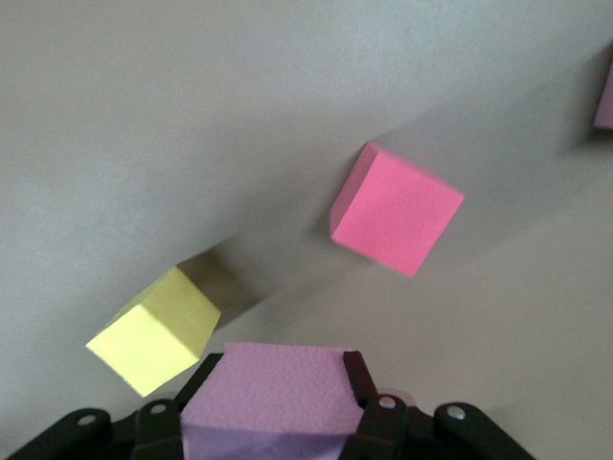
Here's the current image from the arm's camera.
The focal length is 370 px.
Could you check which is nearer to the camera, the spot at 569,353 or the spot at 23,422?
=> The spot at 569,353.
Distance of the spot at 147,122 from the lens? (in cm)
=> ~27.3 centimeters.
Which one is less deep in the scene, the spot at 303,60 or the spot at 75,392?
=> The spot at 303,60.
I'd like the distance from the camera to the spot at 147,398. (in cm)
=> ~36.4 centimeters.
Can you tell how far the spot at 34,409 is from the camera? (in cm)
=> ~37.8 centimeters.
